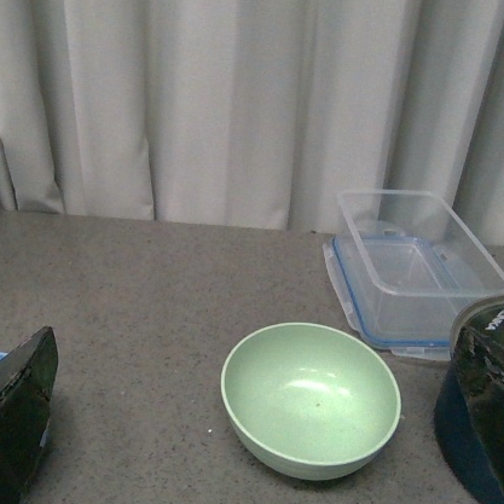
The real width of the green bowl at (310, 397) is roughly 13.3 cm.
The depth of the green bowl at (310, 397) is 41.6 cm.
